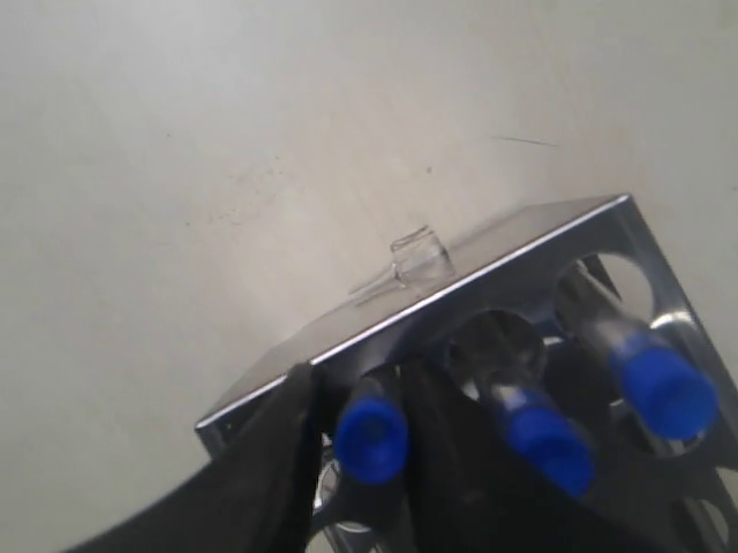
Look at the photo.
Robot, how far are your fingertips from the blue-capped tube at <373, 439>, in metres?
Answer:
0.023 m.
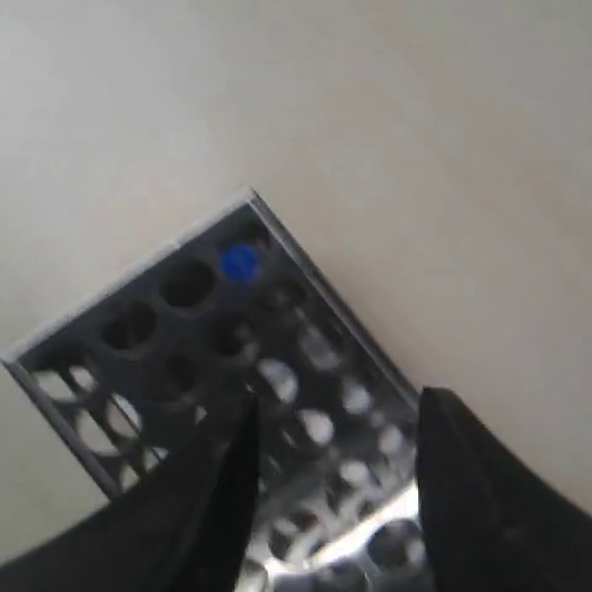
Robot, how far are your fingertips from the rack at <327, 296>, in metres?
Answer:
0.119 m.
